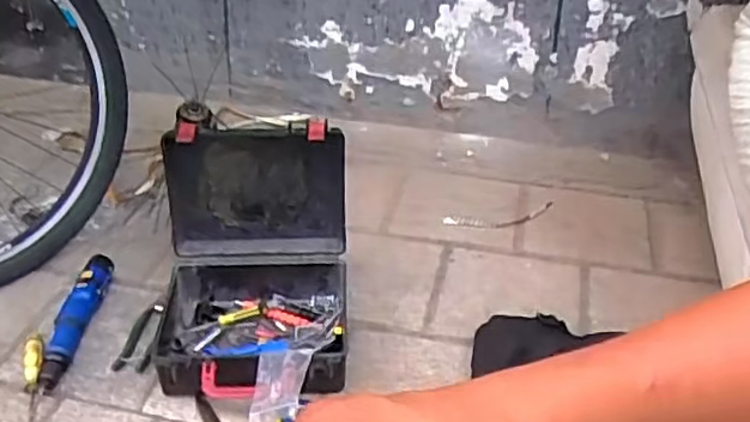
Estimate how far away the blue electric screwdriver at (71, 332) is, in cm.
121.0
